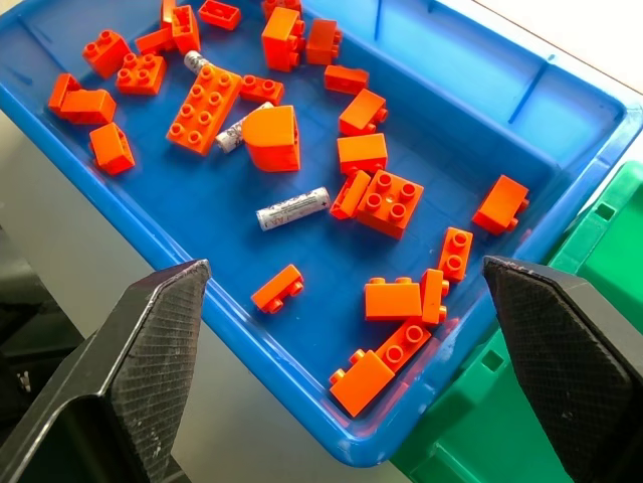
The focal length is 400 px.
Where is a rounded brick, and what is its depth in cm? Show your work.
Location: (271, 138)
Edge pixels: (267, 108), (272, 172)
Span in pixels = √((272 − 267)² + (172 − 108)²) = 64 px
Real span ≈ 4.0 cm
Depth = focal length × real span ÷ span in pixels = 400 × 4.0 ÷ 64 = 25.0 cm
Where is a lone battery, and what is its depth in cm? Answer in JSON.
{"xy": [292, 207], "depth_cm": 24.5}
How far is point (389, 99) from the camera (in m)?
0.277
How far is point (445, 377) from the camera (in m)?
0.164
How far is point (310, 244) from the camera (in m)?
0.246
